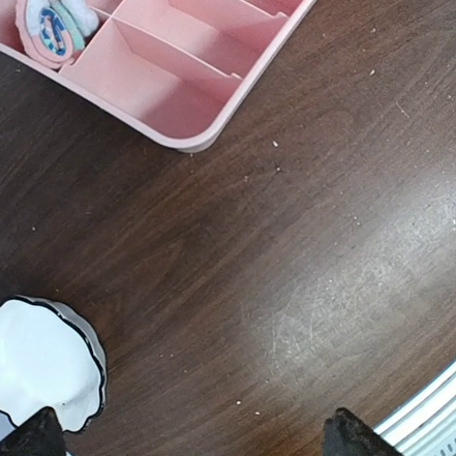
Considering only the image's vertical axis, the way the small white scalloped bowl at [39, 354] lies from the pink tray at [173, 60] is down.
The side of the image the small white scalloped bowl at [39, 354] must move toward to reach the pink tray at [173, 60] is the right.
